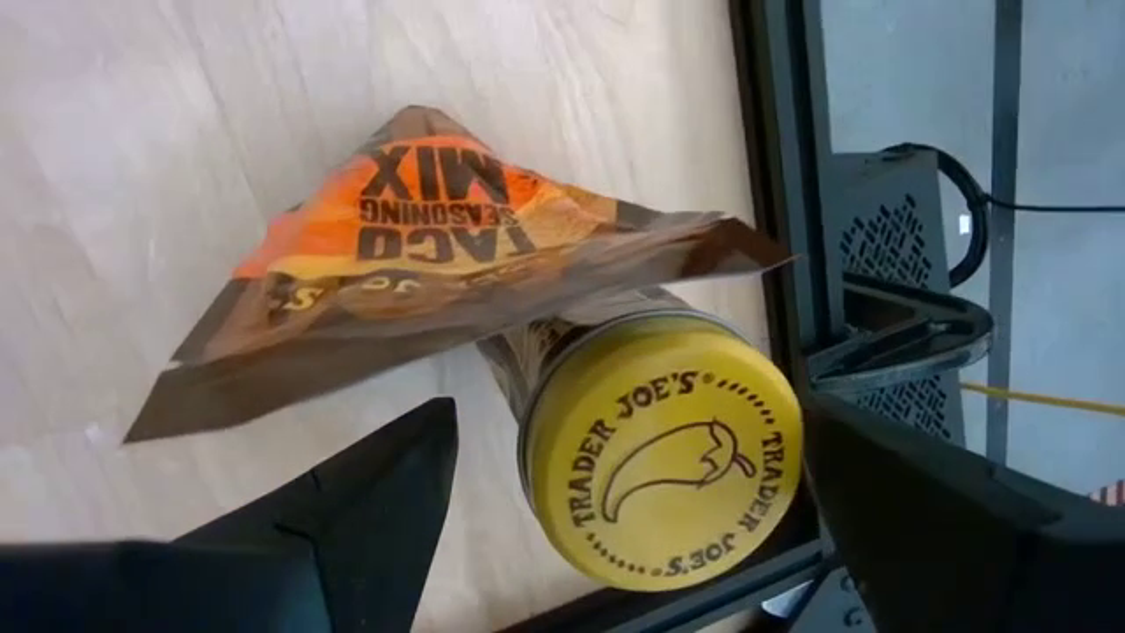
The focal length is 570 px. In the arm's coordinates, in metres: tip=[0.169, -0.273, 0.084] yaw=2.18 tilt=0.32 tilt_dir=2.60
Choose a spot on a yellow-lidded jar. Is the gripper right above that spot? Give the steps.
Yellow-lidded jar: pixel (663, 447)
Spot straight below the gripper: (621, 415)
Error right in the image ≈ -0.001 m
Error up in the image ≈ 0.002 m
Image right, in the arm's axes = (cos(yaw), sin(yaw)) = (cos(2.18), sin(2.18)) = (-0.572, 0.820)
Image up, in the arm's axes = (-sin(yaw), cos(yaw)) = (-0.820, -0.572)
Move = error right × image right + error up × image up = -0.001 × (-0.572, 0.820) + 0.002 × (-0.820, -0.572) = (-0.001, -0.002) m
Target = tip + move = (0.169, -0.273) + (-0.001, -0.002) = (0.168, -0.275) m
Distance to move = √((-0.001)² + (-0.002)²) = 0.002 m
Lined up (within 0.02 m)? 0.002 < 0.02, so yes
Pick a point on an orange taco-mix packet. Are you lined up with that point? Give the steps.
Orange taco-mix packet: pixel (440, 247)
Spot straight below the gripper: (621, 415)
Error right in the image ≈ -0.032 m
Error up in the image ≈ 0.032 m
Image right, in the arm's axes = (cos(yaw), sin(yaw)) = (cos(2.18), sin(2.18)) = (-0.572, 0.820)
Image up, in the arm's axes = (-sin(yaw), cos(yaw)) = (-0.820, -0.572)
Move = error right × image right + error up × image up = -0.032 × (-0.572, 0.820) + 0.032 × (-0.820, -0.572) = (-0.008, -0.045) m
Target = tip + move = (0.169, -0.273) + (-0.008, -0.045) = (0.161, -0.318) m
Distance to move = √((-0.008)² + (-0.045)²) = 0.046 m
Lined up (within 0.02 m)? 0.046 ≥ 0.02, so no
